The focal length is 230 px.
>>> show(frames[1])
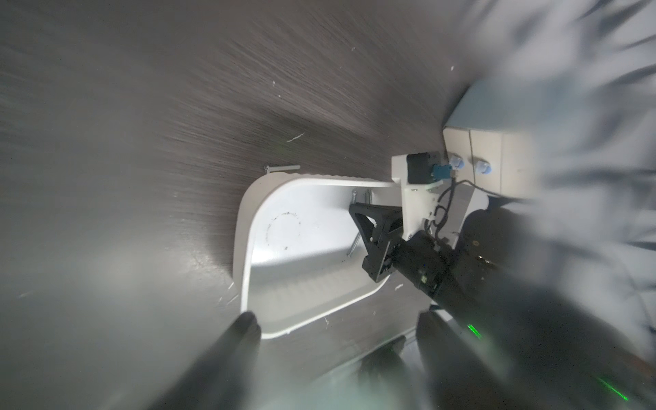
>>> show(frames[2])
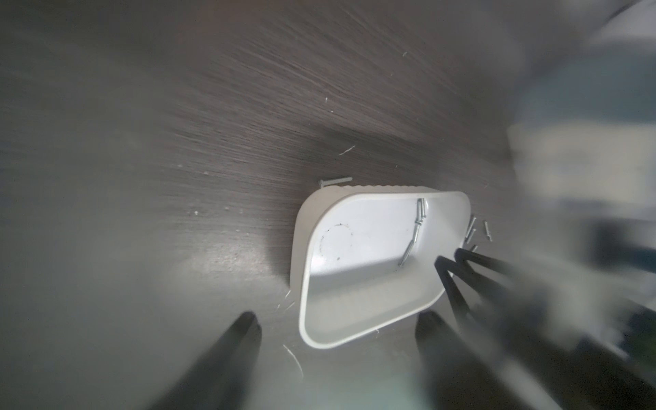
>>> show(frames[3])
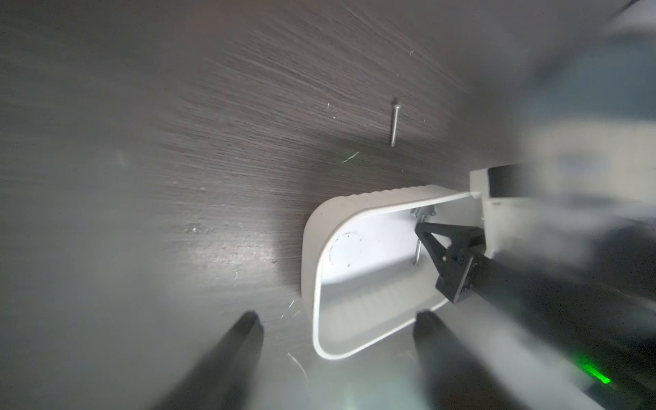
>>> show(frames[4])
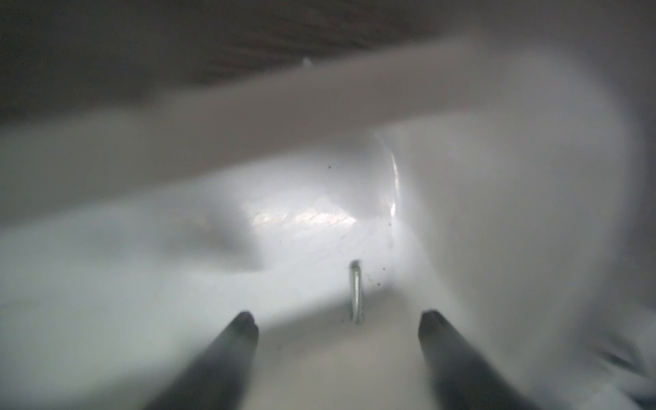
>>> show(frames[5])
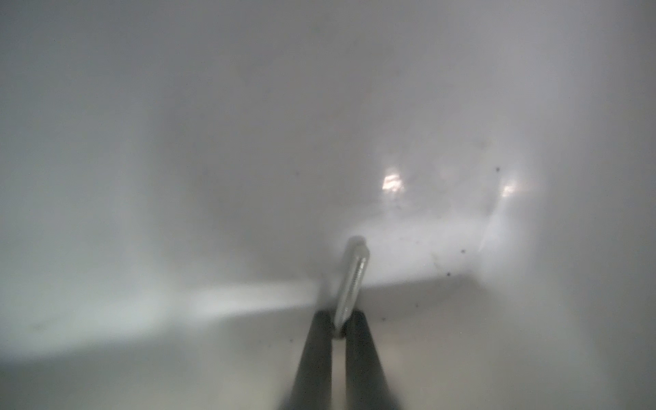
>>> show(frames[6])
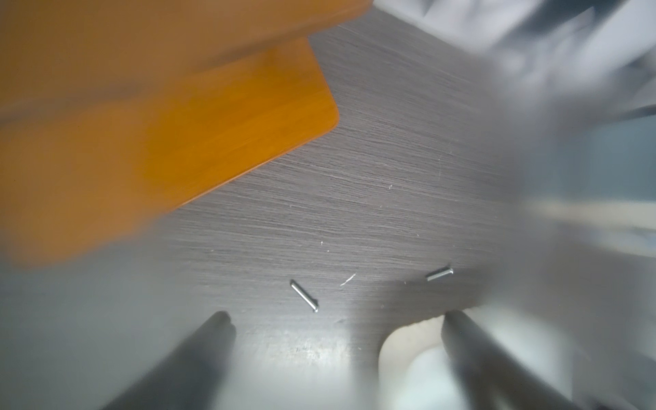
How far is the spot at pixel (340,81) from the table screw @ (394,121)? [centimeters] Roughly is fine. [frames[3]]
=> 8 centimetres
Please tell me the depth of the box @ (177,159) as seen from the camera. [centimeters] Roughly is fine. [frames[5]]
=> 5 centimetres
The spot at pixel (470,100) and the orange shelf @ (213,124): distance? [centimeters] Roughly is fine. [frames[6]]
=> 35 centimetres
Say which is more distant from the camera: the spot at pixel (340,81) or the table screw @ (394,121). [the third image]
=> The table screw @ (394,121)
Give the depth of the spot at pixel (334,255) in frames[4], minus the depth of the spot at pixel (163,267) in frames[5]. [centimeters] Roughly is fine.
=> 5 centimetres
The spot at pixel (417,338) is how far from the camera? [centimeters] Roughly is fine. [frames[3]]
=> 9 centimetres
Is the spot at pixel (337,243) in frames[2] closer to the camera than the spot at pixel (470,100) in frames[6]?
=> Yep
